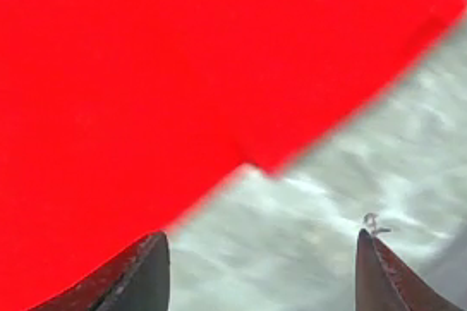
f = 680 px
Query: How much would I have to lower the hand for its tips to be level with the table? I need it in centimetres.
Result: about 10.3 centimetres
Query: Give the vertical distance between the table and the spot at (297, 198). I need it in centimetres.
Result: about 0.0 centimetres
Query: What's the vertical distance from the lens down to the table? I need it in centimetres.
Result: about 24.8 centimetres
